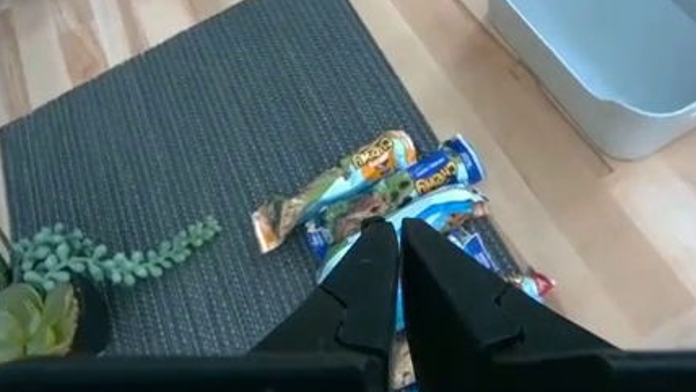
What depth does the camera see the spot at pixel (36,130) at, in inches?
It's 19.7 in away.
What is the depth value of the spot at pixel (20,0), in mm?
Around 580 mm.
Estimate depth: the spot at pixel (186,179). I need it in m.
It's 0.443 m away.
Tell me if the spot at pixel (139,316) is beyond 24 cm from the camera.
yes
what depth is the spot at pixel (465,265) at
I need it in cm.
Somewhere near 8.3 cm.
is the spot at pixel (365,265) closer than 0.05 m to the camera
no
